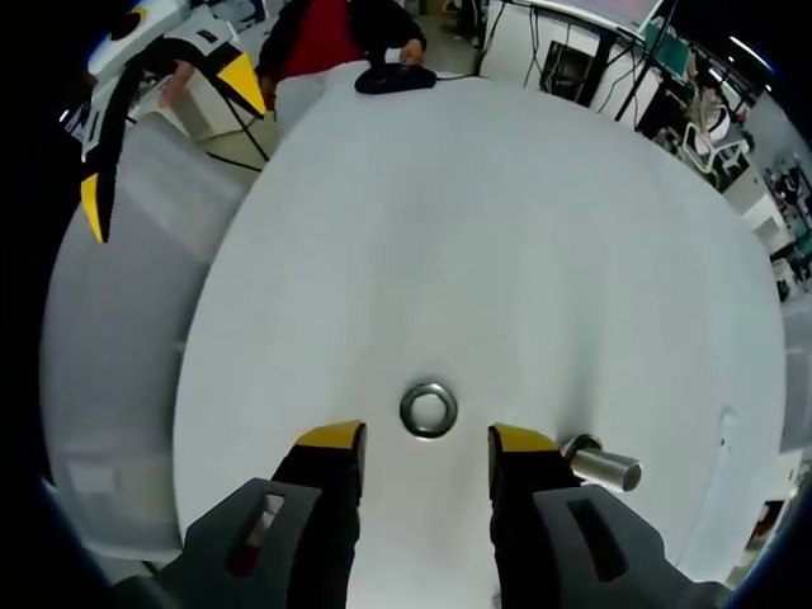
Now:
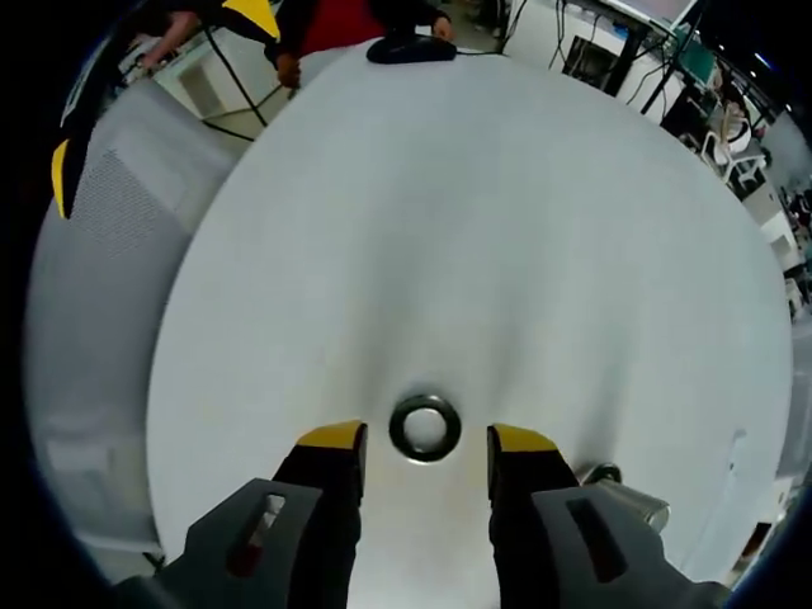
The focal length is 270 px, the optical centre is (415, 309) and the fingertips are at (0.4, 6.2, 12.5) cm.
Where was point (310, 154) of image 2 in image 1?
[313, 185]
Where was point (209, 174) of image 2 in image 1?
[220, 205]
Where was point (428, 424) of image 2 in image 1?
[431, 407]
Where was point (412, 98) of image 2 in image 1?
[400, 126]
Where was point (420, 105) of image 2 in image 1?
[407, 134]
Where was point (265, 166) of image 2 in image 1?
[273, 194]
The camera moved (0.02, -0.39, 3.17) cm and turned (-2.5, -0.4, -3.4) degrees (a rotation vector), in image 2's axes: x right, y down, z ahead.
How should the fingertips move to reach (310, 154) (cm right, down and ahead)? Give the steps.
In image 1: (313, 185)
Lens distortion: too large to triangulate
Depth ≈ 17.5 cm
Right of the camera ≈ -8.3 cm
Down from the camera ≈ -12.3 cm
From the fingertips = (right, down, depth) - fingertips = (-8.3, -12.3, 17.5) - (0.4, 6.2, 12.5) = (-8.7, -18.5, 5.0) cm
Between the fingers? no
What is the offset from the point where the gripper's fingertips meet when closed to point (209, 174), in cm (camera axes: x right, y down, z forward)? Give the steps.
In image 1: (220, 205)
Lens distortion: too large to triangulate
Depth ≈ 16.5 cm
Right of the camera ≈ -18.4 cm
Down from the camera ≈ -12.1 cm
From the fingertips = (right, down, depth) - fingertips = (-18.4, -12.1, 16.5) - (0.4, 6.2, 12.5) = (-18.8, -18.3, 4.0) cm
Between the fingers? no
